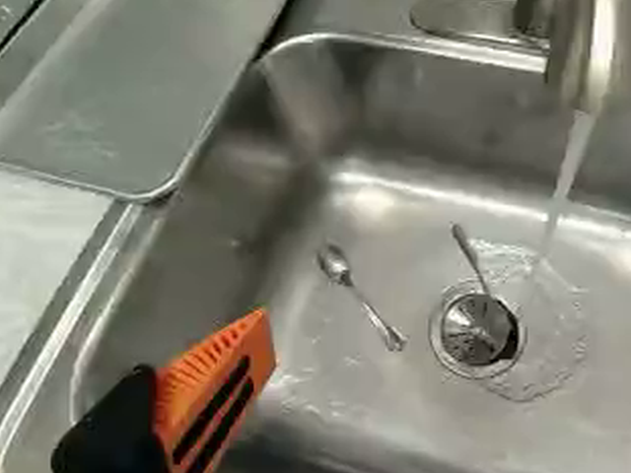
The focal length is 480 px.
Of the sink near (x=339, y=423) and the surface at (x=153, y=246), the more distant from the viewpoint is the sink near (x=339, y=423).
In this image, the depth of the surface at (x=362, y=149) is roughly 0.620 metres.
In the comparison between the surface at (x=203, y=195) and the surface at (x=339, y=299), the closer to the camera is the surface at (x=203, y=195).
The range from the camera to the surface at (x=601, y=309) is 0.518 metres.
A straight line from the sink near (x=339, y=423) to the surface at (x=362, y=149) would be 0.322 metres long.
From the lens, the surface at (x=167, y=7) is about 0.568 metres away.
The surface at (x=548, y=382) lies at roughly 0.509 metres from the camera.
